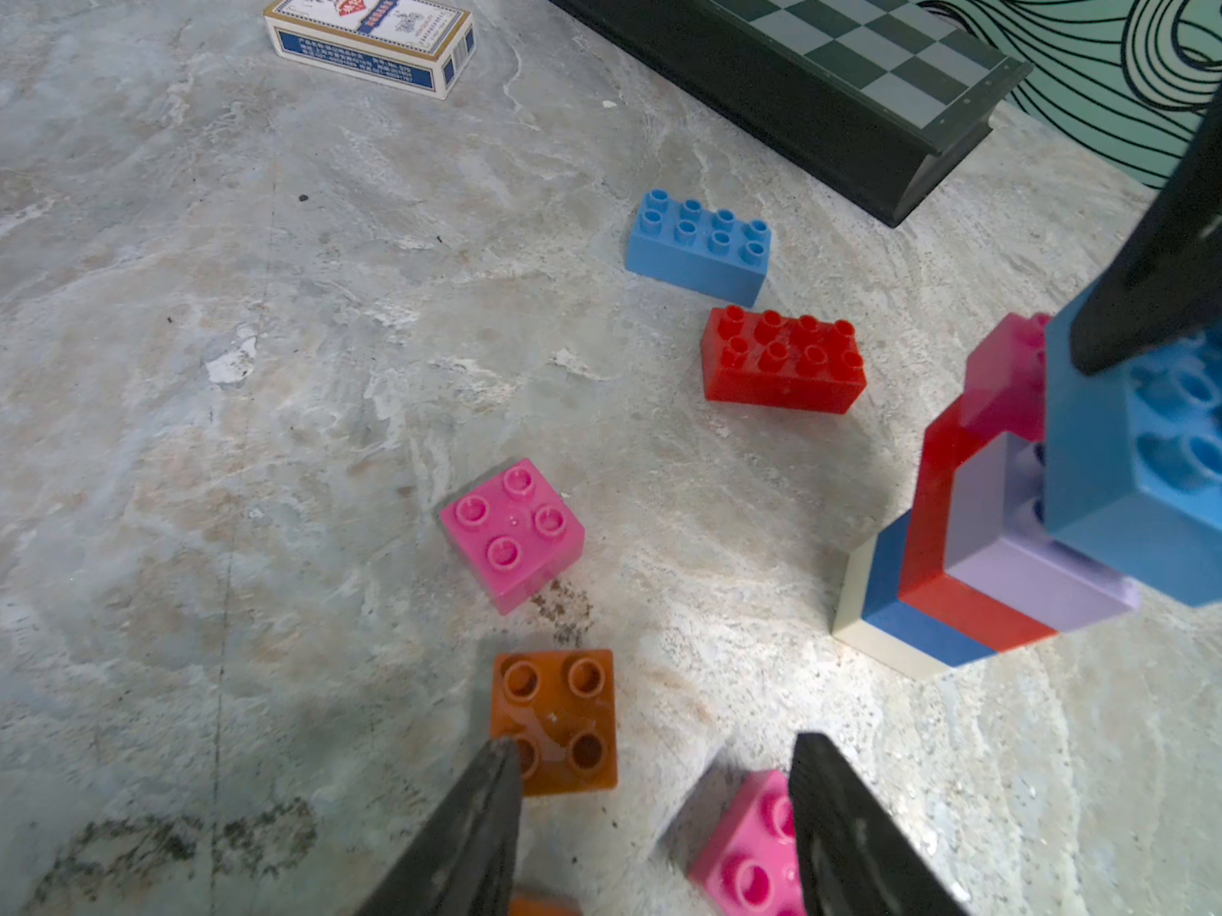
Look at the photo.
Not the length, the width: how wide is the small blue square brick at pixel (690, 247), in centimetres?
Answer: It measures about 4 cm.
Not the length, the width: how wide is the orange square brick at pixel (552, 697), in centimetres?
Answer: It measures about 3 cm.
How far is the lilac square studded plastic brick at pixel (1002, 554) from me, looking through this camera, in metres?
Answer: 0.11 m.
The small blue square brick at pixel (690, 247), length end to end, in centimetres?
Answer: Roughly 6 cm at its longest.
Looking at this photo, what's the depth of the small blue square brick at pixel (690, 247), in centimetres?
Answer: Roughly 23 cm from the viewpoint.
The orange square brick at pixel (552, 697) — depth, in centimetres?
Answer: 13 cm.
